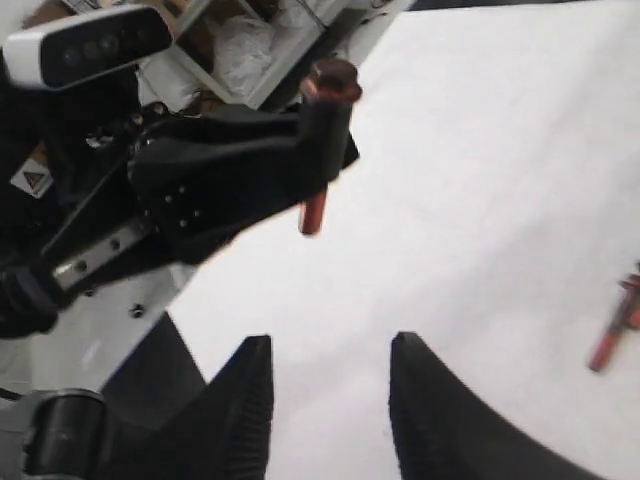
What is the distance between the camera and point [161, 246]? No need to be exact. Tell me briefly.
The depth is 19 cm.
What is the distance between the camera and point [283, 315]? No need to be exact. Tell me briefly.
The depth is 59 cm.
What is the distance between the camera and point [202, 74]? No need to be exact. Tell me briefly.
The depth is 237 cm.
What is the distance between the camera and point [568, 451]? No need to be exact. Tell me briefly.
The depth is 33 cm.
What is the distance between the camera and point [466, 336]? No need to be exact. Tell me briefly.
The depth is 42 cm.
